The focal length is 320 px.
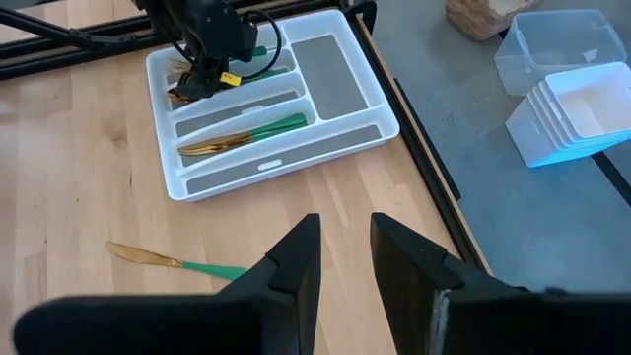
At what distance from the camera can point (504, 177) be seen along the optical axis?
1.518m

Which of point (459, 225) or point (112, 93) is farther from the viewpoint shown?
point (112, 93)

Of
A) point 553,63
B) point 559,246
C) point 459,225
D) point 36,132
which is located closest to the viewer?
point 459,225

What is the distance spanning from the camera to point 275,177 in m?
0.559

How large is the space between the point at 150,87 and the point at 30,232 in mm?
303

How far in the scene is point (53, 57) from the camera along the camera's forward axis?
631 millimetres

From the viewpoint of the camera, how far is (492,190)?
1490 millimetres

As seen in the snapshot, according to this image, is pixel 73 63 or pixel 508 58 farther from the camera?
pixel 508 58

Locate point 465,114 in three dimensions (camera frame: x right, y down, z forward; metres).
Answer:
(0.779, -0.317, 1.652)

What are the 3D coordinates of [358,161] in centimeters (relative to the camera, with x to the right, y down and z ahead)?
(7.7, -2.7, 57.3)

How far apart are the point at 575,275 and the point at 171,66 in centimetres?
168.1

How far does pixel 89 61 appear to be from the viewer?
0.648 metres

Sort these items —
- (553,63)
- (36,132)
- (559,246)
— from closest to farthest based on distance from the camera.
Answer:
(36,132) → (559,246) → (553,63)

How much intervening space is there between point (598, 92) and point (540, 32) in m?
0.417

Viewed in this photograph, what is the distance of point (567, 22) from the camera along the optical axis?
1608 mm

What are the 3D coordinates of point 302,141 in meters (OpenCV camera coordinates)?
(-0.022, -0.060, 0.560)

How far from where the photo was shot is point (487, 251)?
1.377 meters

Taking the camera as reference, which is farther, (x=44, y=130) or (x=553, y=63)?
(x=553, y=63)

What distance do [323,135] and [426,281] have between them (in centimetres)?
50.7

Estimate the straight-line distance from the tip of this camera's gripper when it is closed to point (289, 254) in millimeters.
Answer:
39

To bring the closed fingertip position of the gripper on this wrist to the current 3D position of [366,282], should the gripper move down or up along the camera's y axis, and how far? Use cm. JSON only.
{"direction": "down", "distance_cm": 14.5}

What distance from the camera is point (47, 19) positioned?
67.6 cm

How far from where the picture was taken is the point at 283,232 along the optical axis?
52.2 centimetres

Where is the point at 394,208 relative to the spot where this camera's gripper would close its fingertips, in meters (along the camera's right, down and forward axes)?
(0.124, 0.036, 0.430)

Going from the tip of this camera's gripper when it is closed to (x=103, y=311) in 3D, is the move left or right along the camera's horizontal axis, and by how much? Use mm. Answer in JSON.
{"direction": "left", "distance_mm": 33}

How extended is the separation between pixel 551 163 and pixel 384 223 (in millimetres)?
1821

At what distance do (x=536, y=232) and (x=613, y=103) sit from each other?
0.659 meters
